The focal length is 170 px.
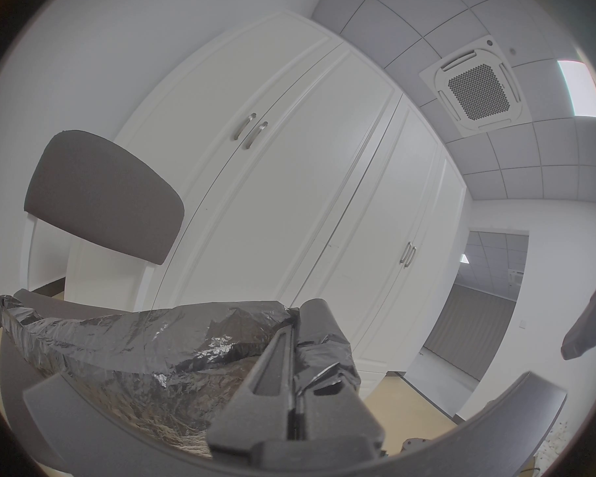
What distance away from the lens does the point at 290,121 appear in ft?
1.608

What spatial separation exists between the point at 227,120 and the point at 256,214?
30.7cm

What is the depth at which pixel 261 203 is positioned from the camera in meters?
0.489

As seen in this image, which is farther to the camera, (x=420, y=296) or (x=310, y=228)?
(x=420, y=296)

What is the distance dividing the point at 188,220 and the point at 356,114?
703mm

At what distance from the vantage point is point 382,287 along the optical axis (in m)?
0.666

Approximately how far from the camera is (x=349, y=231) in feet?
1.922

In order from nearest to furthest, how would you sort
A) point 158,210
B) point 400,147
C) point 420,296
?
point 158,210 < point 400,147 < point 420,296

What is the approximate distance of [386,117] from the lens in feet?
1.981

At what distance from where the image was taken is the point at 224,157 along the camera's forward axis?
0.443 metres

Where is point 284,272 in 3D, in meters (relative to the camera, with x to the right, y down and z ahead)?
(-0.043, 0.107, 0.527)

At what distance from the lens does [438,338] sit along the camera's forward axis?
413.7 centimetres

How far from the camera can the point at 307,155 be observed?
517mm

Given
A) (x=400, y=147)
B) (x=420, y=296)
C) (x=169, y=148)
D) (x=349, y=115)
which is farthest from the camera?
(x=420, y=296)

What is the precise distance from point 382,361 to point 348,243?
0.725 m

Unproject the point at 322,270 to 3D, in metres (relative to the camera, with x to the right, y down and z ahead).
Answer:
(0.083, 0.107, 0.567)

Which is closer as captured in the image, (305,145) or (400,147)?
(305,145)

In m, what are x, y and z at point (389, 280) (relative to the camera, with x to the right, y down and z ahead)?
(0.400, 0.181, 0.675)

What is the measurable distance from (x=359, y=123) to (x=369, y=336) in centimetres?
91.0

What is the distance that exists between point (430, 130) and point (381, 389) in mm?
2256

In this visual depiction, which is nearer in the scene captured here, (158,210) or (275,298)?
(158,210)

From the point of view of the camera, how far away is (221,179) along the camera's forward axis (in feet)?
1.467

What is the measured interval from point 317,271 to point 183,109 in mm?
688
